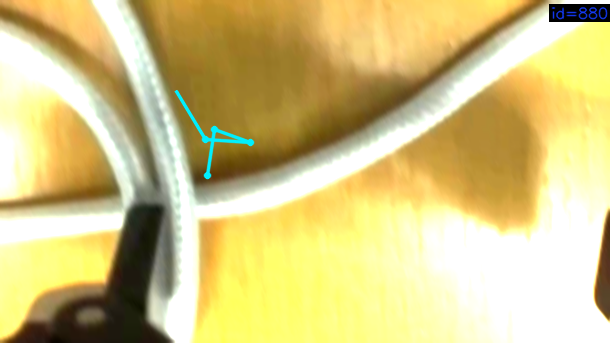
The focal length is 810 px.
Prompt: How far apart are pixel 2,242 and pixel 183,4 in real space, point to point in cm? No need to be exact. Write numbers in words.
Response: Six centimetres

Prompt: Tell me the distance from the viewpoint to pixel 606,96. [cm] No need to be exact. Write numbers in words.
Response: Eighteen centimetres

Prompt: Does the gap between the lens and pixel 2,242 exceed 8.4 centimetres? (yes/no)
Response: Yes

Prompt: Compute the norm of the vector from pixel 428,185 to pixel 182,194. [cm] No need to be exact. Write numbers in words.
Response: Five centimetres

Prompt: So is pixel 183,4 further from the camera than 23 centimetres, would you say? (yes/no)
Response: No

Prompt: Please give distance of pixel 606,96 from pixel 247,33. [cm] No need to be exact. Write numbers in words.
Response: Eight centimetres

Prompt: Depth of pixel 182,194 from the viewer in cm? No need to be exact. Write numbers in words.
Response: Seventeen centimetres

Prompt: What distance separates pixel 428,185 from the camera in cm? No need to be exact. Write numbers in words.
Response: Eighteen centimetres

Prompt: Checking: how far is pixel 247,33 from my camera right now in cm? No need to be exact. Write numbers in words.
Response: Sixteen centimetres

